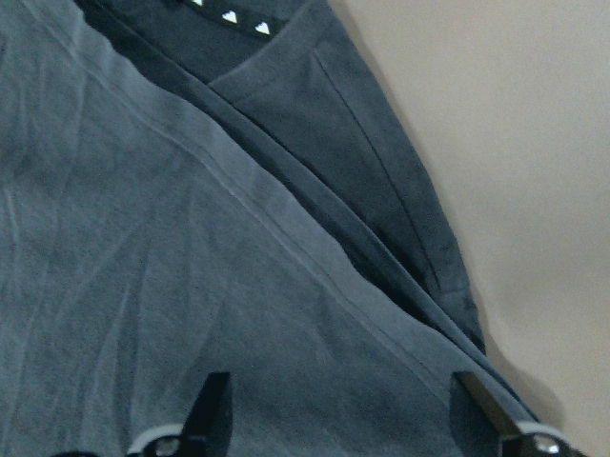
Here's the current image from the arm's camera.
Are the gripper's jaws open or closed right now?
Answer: The gripper is open, with a wide gap between its two fingers.
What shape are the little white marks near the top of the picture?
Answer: They look like small triangles or hearts.
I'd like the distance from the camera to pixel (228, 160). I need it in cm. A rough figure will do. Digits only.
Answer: 20
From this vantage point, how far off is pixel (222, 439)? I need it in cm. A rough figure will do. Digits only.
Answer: 12
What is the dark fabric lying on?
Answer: A plain beige surface
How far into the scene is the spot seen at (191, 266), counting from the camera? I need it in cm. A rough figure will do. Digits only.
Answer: 20
